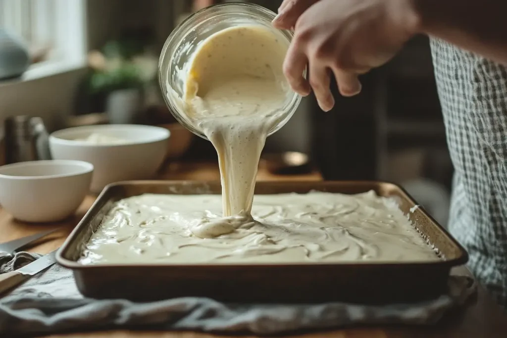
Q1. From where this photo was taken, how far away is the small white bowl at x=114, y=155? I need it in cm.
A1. 115.0

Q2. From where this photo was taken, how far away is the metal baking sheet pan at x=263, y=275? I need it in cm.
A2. 78.9

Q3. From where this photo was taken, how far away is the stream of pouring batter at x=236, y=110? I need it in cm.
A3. 94.8

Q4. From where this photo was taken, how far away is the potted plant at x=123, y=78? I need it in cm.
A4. 154.2

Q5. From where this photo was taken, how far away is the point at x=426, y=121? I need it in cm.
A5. 187.6

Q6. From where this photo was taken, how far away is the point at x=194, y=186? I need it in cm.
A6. 108.6

